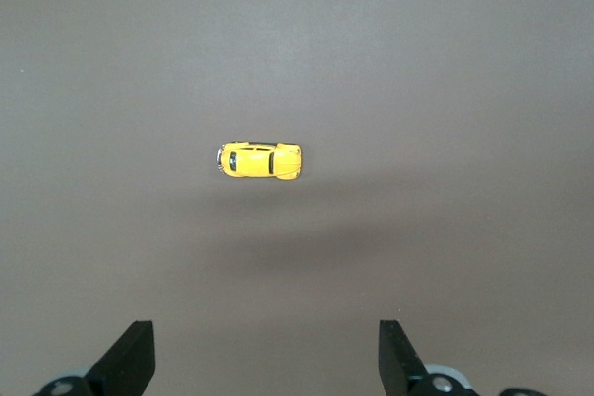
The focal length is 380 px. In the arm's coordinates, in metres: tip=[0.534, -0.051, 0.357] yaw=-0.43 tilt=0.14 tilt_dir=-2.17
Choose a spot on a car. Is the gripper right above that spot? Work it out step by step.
Car: at (242, 160)
Going straight down, the gripper lands at: (290, 172)
Error right in the picture ≈ -0.059 m
Error up in the picture ≈ 0.019 m
Picture right, in the arm's axes = (cos(yaw), sin(yaw)) = (cos(-0.43), sin(-0.43)) = (0.909, -0.417)
Picture up, in the arm's axes = (-sin(yaw), cos(yaw)) = (0.417, 0.909)
Move = error right × picture right + error up × picture up = -0.059 × (0.909, -0.417) + 0.019 × (0.417, 0.909) = (-0.046, 0.042) m
New position = tip + move = (0.534, -0.051) + (-0.046, 0.042) = (0.488, -0.009) m
Length of the move = √((-0.046)² + 0.042²) = 0.062 m
Lined up (within 0.02 m)? 0.062 ≥ 0.02, so no
